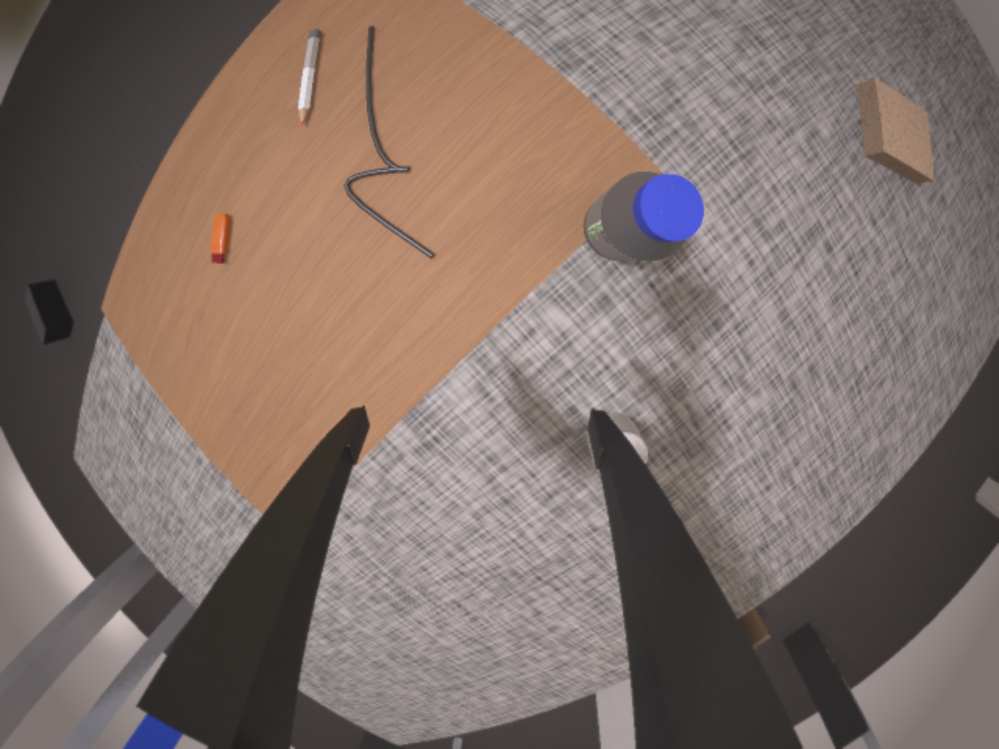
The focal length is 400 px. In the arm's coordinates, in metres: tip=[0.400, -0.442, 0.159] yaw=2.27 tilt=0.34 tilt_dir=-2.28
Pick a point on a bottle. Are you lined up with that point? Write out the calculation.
Bottle: pixel (651, 212)
Spot straight below the gripper: (503, 338)
Error right in the picture: about 0.070 m
Error up in the picture: about 0.080 m
Picture right, in the arm's axes = (cos(yaw), sin(yaw)) = (cos(2.27), sin(2.27)) = (-0.644, 0.765)
Picture up, in the arm's axes = (-sin(yaw), cos(yaw)) = (-0.765, -0.644)
Move = error right * picture right + error up * picture up = 0.070 * (-0.644, 0.765) + 0.080 * (-0.765, -0.644) = (-0.106, 0.002) m
New position = tip + move = (0.400, -0.442) + (-0.106, 0.002) = (0.294, -0.440) m
Distance to move = sqrt((-0.106)^2 + 0.002^2) = 0.106 m
Lined up (within 0.02 m)? 0.106 >= 0.02, so no
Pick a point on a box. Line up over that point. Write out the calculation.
Box: pixel (881, 142)
Spot straight below the gripper: (503, 338)
Error right in the picture: about 0.332 m
Error up in the picture: about 0.198 m
Picture right, in the arm's axes = (cos(yaw), sin(yaw)) = (cos(2.27), sin(2.27)) = (-0.644, 0.765)
Picture up, in the arm's axes = (-sin(yaw), cos(yaw)) = (-0.765, -0.644)
Move = error right * picture right + error up * picture up = 0.332 * (-0.644, 0.765) + 0.198 * (-0.765, -0.644) = (-0.365, 0.126) m
New position = tip + move = (0.400, -0.442) + (-0.365, 0.126) = (0.035, -0.316) m
Distance to move = sqrt((-0.365)^2 + 0.126^2) = 0.386 m
Already lined up (within 0.02 m)? 0.386 >= 0.02, so no
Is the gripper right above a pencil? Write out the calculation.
Pencil: pixel (308, 74)
Spot straight below the gripper: (503, 338)
Error right in the picture: about -0.157 m
Error up in the picture: about 0.223 m
Picture right, in the arm's axes = (cos(yaw), sin(yaw)) = (cos(2.27), sin(2.27)) = (-0.644, 0.765)
Picture up, in the arm's axes = (-sin(yaw), cos(yaw)) = (-0.765, -0.644)
Move = error right * picture right + error up * picture up = -0.157 * (-0.644, 0.765) + 0.223 * (-0.765, -0.644) = (-0.069, -0.264) m
New position = tip + move = (0.400, -0.442) + (-0.069, -0.264) = (0.331, -0.706) m
Distance to move = sqrt((-0.069)^2 + (-0.264)^2) = 0.273 m
Lined up (within 0.02 m)? 0.273 >= 0.02, so no
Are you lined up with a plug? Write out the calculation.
Plug: pixel (220, 237)
Spot straight below the gripper: (503, 338)
Error right in the picture: about -0.244 m
Error up in the picture: about 0.093 m
Picture right, in the arm's axes = (cos(yaw), sin(yaw)) = (cos(2.27), sin(2.27)) = (-0.644, 0.765)
Picture up, in the arm's axes = (-sin(yaw), cos(yaw)) = (-0.765, -0.644)
Move = error right * picture right + error up * picture up = -0.244 * (-0.644, 0.765) + 0.093 * (-0.765, -0.644) = (0.086, -0.247) m
New position = tip + move = (0.400, -0.442) + (0.086, -0.247) = (0.486, -0.689) m
Distance to move = sqrt(0.086^2 + (-0.247)^2) = 0.262 m
Lined up (within 0.02 m)? 0.262 >= 0.02, so no
